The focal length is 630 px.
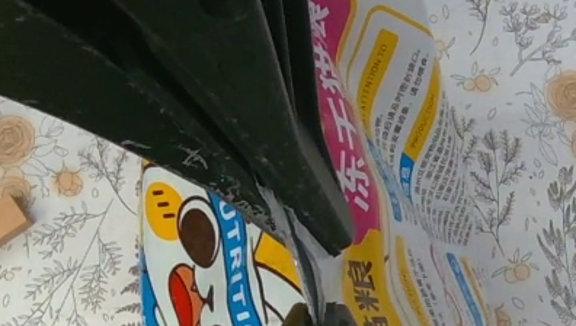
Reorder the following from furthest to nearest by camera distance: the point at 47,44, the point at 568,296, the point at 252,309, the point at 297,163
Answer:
1. the point at 568,296
2. the point at 252,309
3. the point at 297,163
4. the point at 47,44

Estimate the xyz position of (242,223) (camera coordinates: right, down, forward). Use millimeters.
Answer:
(-15, 20, 209)

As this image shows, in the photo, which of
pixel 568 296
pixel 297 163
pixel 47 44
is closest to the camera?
pixel 47 44

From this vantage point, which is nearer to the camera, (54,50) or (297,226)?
(54,50)

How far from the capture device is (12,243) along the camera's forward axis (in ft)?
1.423

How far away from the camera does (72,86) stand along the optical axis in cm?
10.4

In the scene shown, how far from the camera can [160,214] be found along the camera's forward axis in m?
0.248

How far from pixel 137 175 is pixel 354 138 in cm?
27.2

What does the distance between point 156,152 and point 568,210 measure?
0.372m

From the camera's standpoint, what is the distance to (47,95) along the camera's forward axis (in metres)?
0.104

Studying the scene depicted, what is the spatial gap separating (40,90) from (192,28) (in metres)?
0.026

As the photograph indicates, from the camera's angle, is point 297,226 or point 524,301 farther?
point 524,301

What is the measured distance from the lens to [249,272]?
7.97 inches

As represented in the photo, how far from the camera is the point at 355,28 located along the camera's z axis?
219mm

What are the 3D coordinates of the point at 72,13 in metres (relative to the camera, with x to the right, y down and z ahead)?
(-0.030, -0.021, 0.093)

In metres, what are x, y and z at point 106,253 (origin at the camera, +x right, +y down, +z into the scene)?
(-0.122, 0.062, 0.428)

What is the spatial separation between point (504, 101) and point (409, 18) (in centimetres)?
24.4

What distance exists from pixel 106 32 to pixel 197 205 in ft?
0.456

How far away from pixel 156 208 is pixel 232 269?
50 millimetres

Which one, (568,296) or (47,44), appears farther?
(568,296)

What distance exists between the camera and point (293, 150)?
5.00 inches

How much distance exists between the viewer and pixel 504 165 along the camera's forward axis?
43.4cm

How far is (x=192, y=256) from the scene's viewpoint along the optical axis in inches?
9.35
